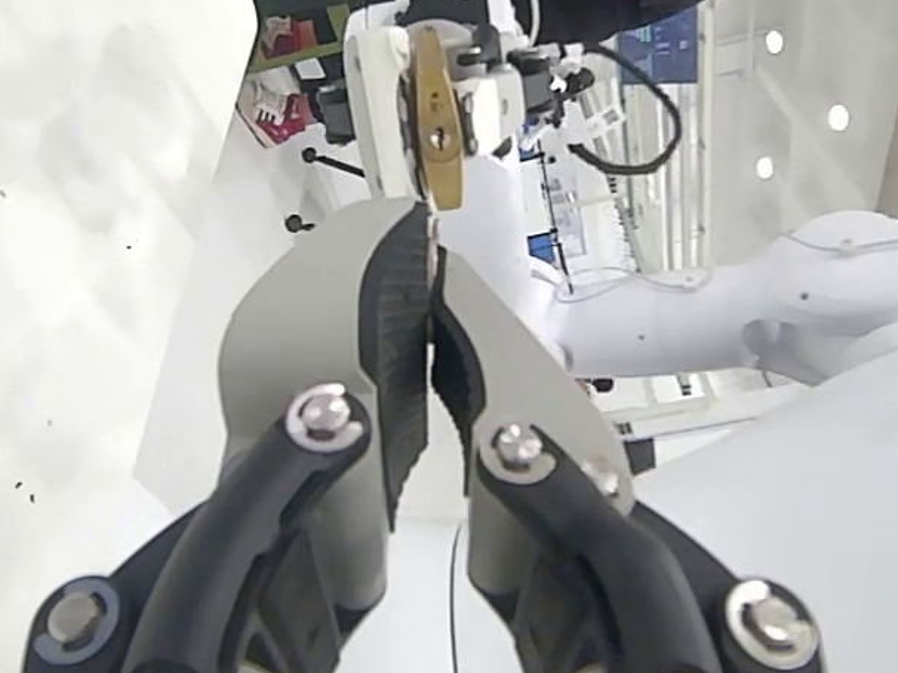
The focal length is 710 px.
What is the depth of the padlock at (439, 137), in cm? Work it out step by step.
True size: about 5.5 cm
Edge pixels: (428, 26), (447, 209)
Apparent size = sqrt((447 - 428)^2 + (209 - 26)^2) = 184 px
Depth = focal length * true size / apparent size = 710 * 5.5 / 184 = 21.2 cm
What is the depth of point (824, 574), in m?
0.341
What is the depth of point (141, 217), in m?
0.417
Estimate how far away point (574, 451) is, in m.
0.091
